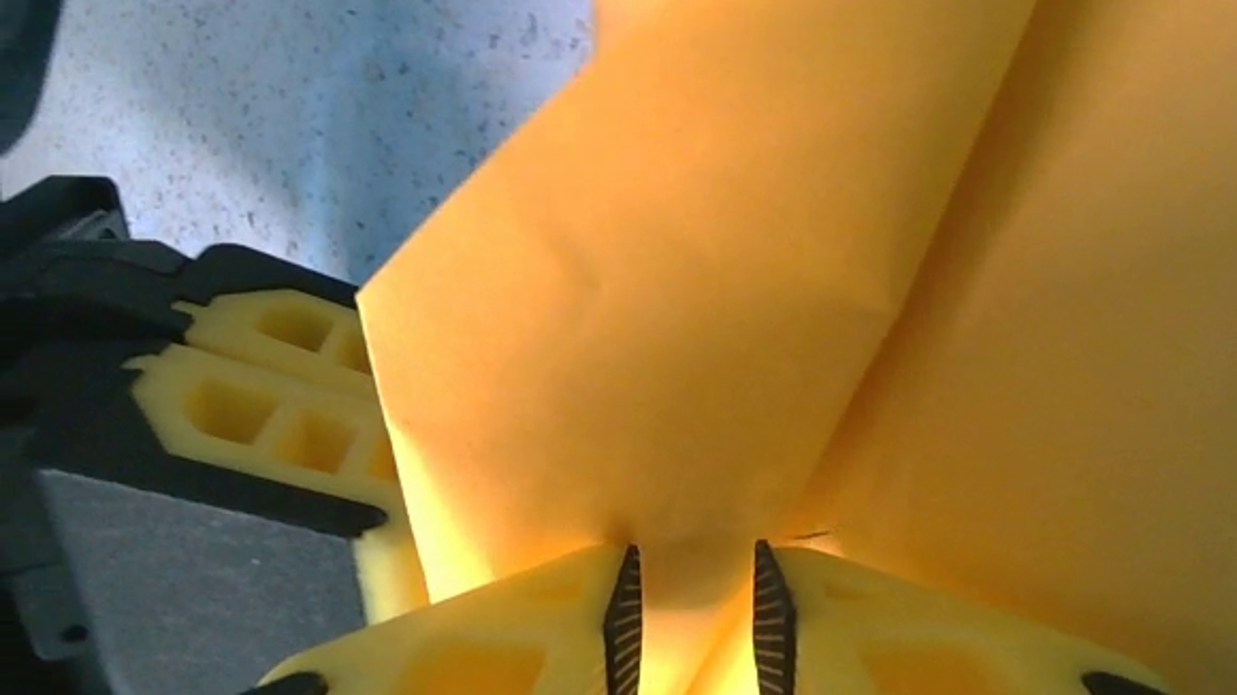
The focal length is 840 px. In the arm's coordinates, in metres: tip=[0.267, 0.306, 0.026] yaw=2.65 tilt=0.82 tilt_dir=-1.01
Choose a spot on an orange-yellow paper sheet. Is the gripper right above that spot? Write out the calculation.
Orange-yellow paper sheet: at (1101, 427)
Where the gripper would land: (704, 584)
Gap right in the picture ≈ 0.036 m
Gap up in the picture ≈ 0.022 m
Picture right, in the arm's axes = (cos(yaw), sin(yaw)) = (cos(2.65), sin(2.65)) = (-0.882, 0.472)
Picture up, in the arm's axes = (-sin(yaw), cos(yaw)) = (-0.472, -0.882)
Move = gap right · picture right + gap up · picture up = 0.036 · (-0.882, 0.472) + 0.022 · (-0.472, -0.882) = (-0.042, -0.002) m
New position = tip + move = (0.267, 0.306) + (-0.042, -0.002) = (0.225, 0.304) m
Length of the move = √((-0.042)² + (-0.002)²) = 0.042 m
Lined up (within 0.02 m)? 0.042 ≥ 0.02, so no
